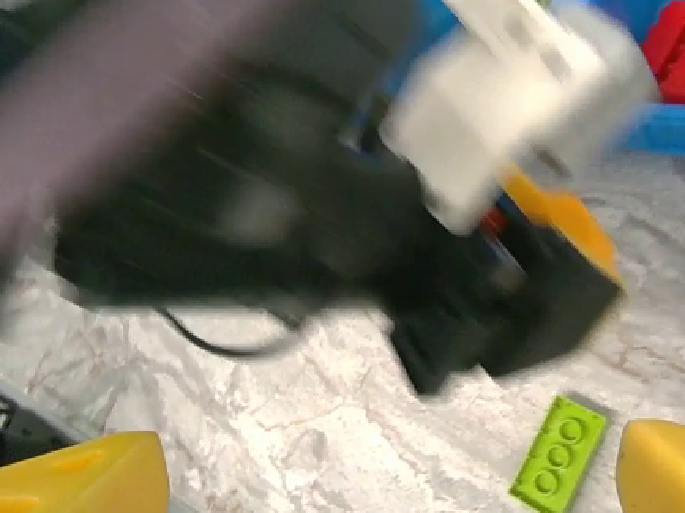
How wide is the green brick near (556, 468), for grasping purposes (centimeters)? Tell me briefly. The width of the green brick near (556, 468) is 3 centimeters.
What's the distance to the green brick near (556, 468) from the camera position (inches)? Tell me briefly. Along the camera's viewing axis, the green brick near (556, 468) is 13 inches out.
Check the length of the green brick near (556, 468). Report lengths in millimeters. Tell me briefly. From one end to the other, the green brick near (556, 468) is roughly 62 millimeters.
